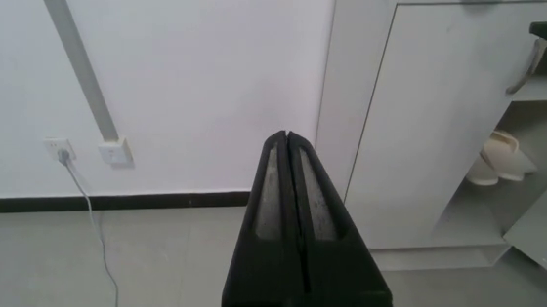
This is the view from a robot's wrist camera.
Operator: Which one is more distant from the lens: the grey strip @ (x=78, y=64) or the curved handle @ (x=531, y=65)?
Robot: The grey strip.
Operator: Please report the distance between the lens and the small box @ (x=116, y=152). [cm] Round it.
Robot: 76 centimeters.
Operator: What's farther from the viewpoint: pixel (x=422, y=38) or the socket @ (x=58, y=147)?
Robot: The socket @ (x=58, y=147).
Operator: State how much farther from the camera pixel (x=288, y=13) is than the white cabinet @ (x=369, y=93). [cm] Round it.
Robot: 16 centimeters.
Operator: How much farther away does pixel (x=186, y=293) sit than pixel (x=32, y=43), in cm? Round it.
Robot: 18 centimeters.
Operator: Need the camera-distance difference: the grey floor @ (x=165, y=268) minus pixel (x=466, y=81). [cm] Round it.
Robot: 36 centimeters.
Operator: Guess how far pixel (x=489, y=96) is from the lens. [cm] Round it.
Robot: 48 centimeters.
